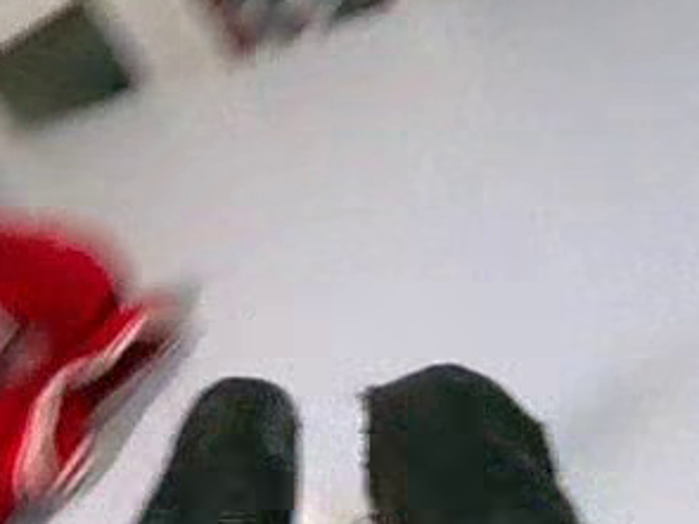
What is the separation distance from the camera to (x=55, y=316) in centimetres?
40.5

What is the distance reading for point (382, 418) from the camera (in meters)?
0.09

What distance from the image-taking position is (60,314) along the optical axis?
0.41 m

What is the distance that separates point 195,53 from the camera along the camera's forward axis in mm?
1223

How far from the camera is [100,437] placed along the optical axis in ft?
1.31

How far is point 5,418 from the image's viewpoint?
37.4cm

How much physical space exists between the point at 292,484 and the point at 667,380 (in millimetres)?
203

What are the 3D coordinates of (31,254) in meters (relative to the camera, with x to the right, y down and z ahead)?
(-0.141, -0.003, 0.411)

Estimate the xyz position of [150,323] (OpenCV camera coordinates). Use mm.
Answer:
(-91, 28, 424)

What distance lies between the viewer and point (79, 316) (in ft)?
1.37

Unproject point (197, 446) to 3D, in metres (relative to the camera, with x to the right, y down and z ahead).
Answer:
(-0.014, 0.017, 0.085)

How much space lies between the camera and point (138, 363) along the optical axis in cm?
43.0

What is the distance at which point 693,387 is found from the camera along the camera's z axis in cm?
25.8
